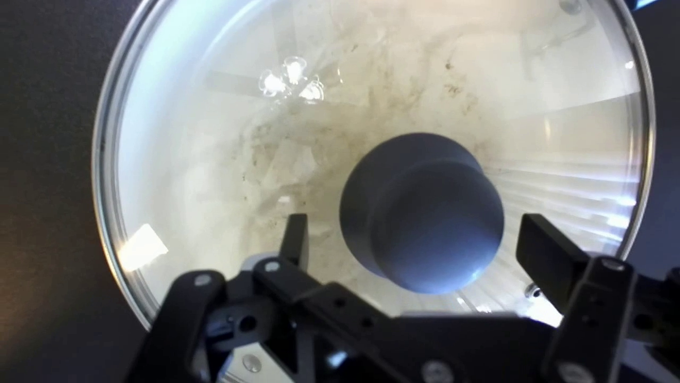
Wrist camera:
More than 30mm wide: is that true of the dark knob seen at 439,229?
yes

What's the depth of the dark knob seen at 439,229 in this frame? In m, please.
It's 0.141m away.

